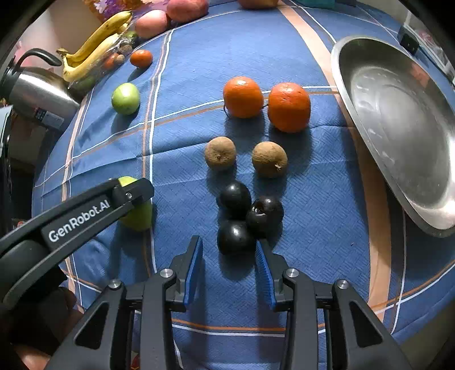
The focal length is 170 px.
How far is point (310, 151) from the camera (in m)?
0.124
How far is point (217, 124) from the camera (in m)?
0.148
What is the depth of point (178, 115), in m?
0.161
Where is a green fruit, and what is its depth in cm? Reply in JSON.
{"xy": [125, 96], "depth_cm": 15.7}
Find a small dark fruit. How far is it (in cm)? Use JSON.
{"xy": [234, 238], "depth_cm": 11.4}
